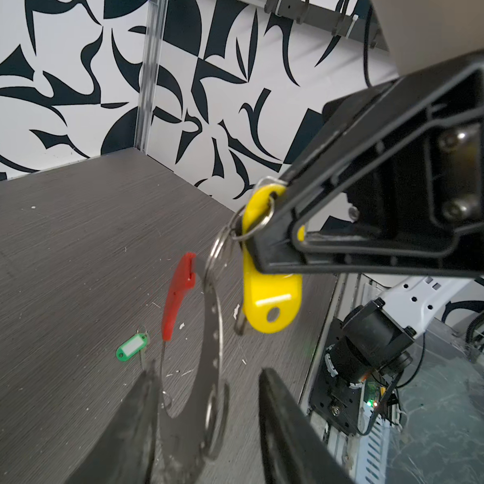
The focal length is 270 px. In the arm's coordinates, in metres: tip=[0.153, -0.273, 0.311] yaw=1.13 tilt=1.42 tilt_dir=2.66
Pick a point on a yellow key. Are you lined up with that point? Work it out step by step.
Yellow key: at (270, 301)
Where the gripper would land if lowered straight down: below the image
Gap right in the image ≈ 0.016 m
Gap up in the image ≈ 0.016 m
Image right, in the arm's axes = (cos(yaw), sin(yaw)) = (cos(1.13), sin(1.13)) = (0.427, 0.904)
Image up, in the arm's axes = (-sin(yaw), cos(yaw)) = (-0.904, 0.427)
Move = gap right * image right + gap up * image up = 0.016 * (0.427, 0.904) + 0.016 * (-0.904, 0.427) = (-0.008, 0.021) m
New position = tip + move = (0.153, -0.273) + (-0.008, 0.021) = (0.145, -0.252) m
Distance to move = sqrt((-0.008)^2 + 0.021^2) = 0.022 m
Lined up (within 0.02 m)? 0.022 >= 0.02, so no
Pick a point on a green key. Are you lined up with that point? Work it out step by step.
Green key: at (132, 347)
Where the gripper would land if lowered straight down: below the image
Gap right in the image ≈ -0.032 m
Gap up in the image ≈ 0.187 m
Image right, in the arm's axes = (cos(yaw), sin(yaw)) = (cos(1.13), sin(1.13)) = (0.427, 0.904)
Image up, in the arm's axes = (-sin(yaw), cos(yaw)) = (-0.904, 0.427)
Move = gap right * image right + gap up * image up = -0.032 * (0.427, 0.904) + 0.187 * (-0.904, 0.427) = (-0.183, 0.051) m
New position = tip + move = (0.153, -0.273) + (-0.183, 0.051) = (-0.030, -0.222) m
Distance to move = sqrt((-0.183)^2 + 0.051^2) = 0.190 m
Lined up (within 0.02 m)? 0.190 >= 0.02, so no
